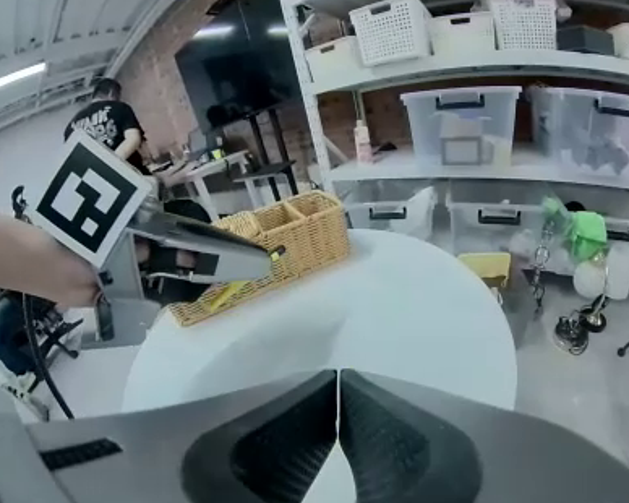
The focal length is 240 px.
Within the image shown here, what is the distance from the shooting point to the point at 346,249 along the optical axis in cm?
39.6

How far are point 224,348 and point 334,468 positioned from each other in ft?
0.650

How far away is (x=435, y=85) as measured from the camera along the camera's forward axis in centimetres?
117.4

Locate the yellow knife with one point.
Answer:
(226, 296)

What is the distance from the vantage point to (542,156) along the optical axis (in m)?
0.761

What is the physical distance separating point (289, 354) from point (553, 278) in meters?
1.402

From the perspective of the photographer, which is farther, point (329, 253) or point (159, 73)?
point (159, 73)

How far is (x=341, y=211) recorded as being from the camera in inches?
14.35

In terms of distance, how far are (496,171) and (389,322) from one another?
0.858 meters

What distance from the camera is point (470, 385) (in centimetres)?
17.4

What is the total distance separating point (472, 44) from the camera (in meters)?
0.607

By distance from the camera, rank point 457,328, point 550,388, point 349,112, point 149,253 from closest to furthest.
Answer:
point 149,253
point 457,328
point 550,388
point 349,112

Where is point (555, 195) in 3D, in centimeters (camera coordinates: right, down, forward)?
(97.2, -23.9, 71.6)

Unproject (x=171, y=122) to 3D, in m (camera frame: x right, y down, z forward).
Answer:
(-1.774, -1.564, 2.627)

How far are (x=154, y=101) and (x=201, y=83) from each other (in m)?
1.710

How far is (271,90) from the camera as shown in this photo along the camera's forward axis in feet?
4.354

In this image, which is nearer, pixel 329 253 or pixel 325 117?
pixel 329 253

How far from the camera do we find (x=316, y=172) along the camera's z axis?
78.17 inches
